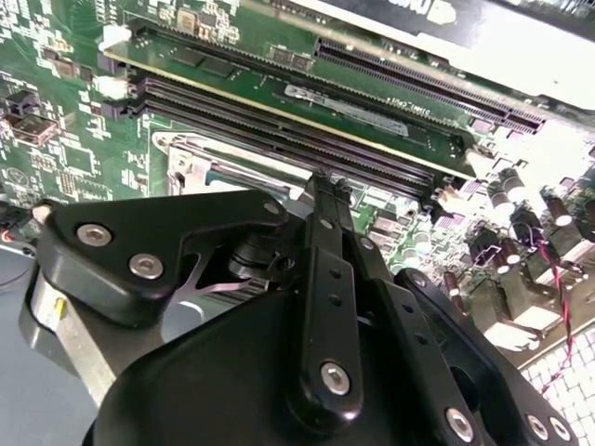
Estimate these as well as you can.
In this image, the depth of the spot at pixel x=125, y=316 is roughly 0.068 m.
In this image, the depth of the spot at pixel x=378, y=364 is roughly 0.079 m.
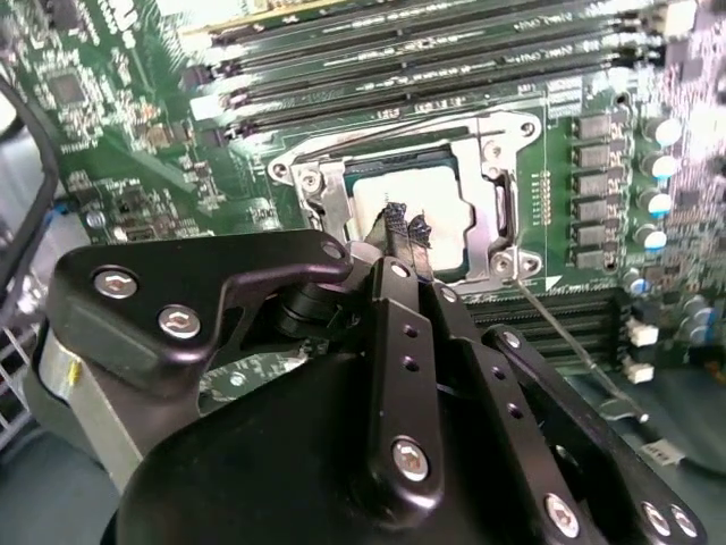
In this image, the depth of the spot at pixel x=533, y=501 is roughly 0.064 m.
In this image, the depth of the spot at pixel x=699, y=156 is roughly 0.161 m.
